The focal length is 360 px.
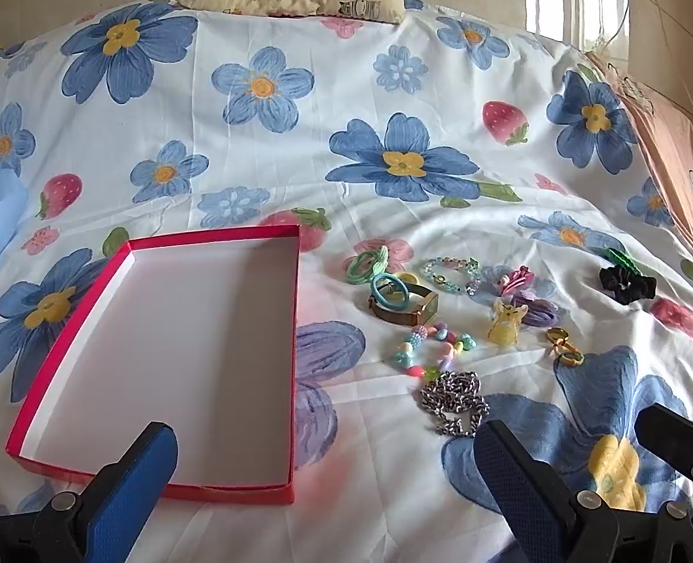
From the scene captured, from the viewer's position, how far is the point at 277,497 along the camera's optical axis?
0.167 meters

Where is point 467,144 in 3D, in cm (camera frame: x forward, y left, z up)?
(69.2, -25.3, 28.9)

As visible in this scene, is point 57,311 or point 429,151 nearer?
point 57,311

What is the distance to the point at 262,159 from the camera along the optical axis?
61.3 cm

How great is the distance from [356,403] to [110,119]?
0.648 m

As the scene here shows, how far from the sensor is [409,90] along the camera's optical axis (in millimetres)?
652

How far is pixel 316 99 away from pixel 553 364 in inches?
22.95

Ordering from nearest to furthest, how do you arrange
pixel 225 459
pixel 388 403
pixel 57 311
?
pixel 225 459 < pixel 388 403 < pixel 57 311

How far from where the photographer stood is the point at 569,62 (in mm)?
689

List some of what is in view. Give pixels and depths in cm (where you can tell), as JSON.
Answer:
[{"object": "yellow clip", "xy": [506, 324], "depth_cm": 28.5}, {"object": "black scrunchie", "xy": [626, 284], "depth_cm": 34.7}, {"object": "silver chain", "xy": [455, 403]}, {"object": "beaded bracelet", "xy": [429, 350]}, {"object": "shallow red box", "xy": [132, 265], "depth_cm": 37.8}, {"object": "watch", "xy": [405, 306], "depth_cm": 33.8}]

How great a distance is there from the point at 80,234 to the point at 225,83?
0.359m

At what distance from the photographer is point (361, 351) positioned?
0.914ft

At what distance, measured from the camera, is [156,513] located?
0.520 ft

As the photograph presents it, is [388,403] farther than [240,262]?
No

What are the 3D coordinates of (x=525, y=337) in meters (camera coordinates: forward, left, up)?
(0.294, -0.161, -0.046)

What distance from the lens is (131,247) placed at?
38.0 centimetres

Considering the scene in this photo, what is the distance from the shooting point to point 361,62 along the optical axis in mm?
614

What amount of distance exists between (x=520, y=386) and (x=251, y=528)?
0.207 m
